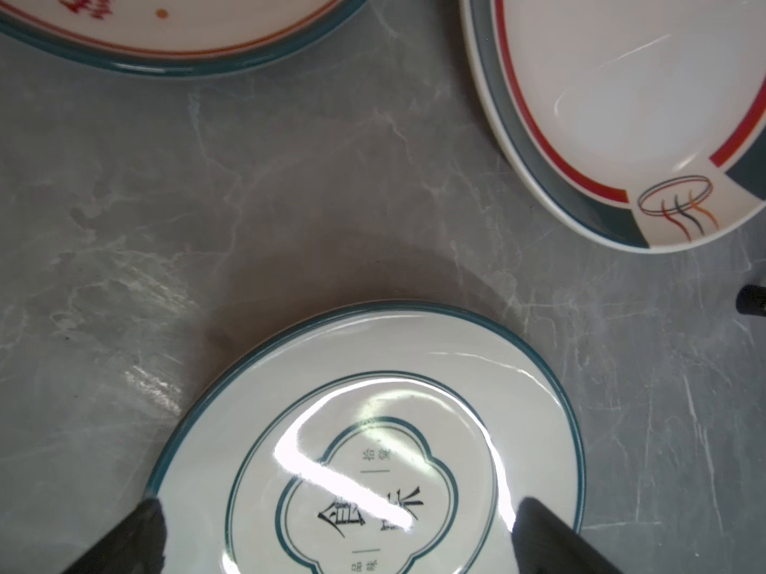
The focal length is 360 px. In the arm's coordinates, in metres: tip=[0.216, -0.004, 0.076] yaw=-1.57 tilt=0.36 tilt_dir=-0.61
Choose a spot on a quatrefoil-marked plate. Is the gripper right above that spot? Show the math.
Quatrefoil-marked plate: at (370, 472)
Where the gripper would land: (307, 415)
Gap right in the picture ≈ 0.030 m
Gap up in the picture ≈ -0.032 m
Picture right, in the arm's axes = (cos(yaw), sin(yaw)) = (cos(-1.57), sin(-1.57)) = (0.001, -1.000)
Picture up, in the arm's axes = (-sin(yaw), cos(yaw)) = (1.000, 0.001)
Move = gap right × picture right + gap up × picture up = 0.030 × (0.001, -1.000) + (-0.032) × (1.000, 0.001) = (-0.032, -0.030) m
Target = tip + move = (0.216, -0.004) + (-0.032, -0.030) = (0.184, -0.034) m
Distance to move = √((-0.032)² + (-0.030)²) = 0.044 m
Lined up (within 0.02 m)? 0.044 ≥ 0.02, so no
